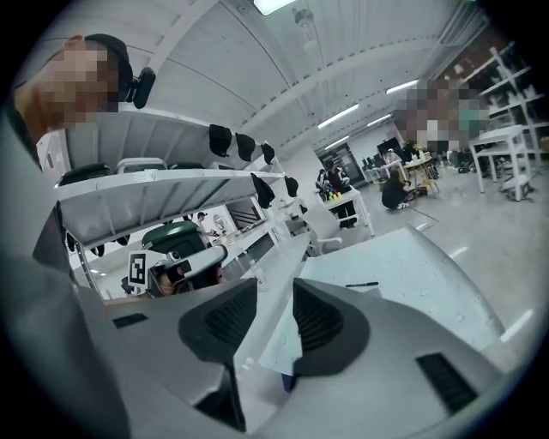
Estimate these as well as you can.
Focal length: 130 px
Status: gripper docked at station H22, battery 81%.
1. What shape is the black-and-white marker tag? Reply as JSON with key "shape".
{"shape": "square"}
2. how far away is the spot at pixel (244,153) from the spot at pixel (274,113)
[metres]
1.81
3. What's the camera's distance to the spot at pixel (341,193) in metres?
2.33
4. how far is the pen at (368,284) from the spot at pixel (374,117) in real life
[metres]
6.38
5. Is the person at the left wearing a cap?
Yes, a dark one.
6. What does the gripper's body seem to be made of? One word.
Plastic
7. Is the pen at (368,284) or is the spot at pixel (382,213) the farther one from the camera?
spot at pixel (382,213)
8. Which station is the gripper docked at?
Station H22.
